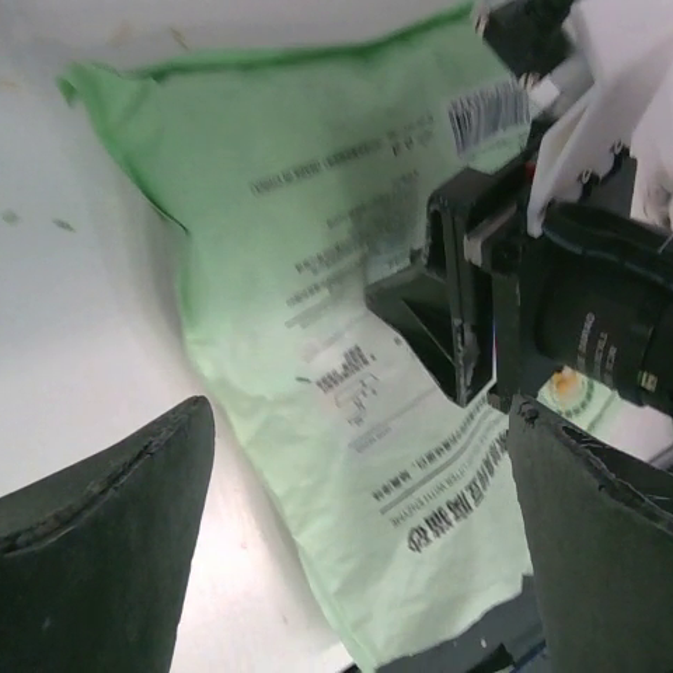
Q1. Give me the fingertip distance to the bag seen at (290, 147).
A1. 13.7 centimeters

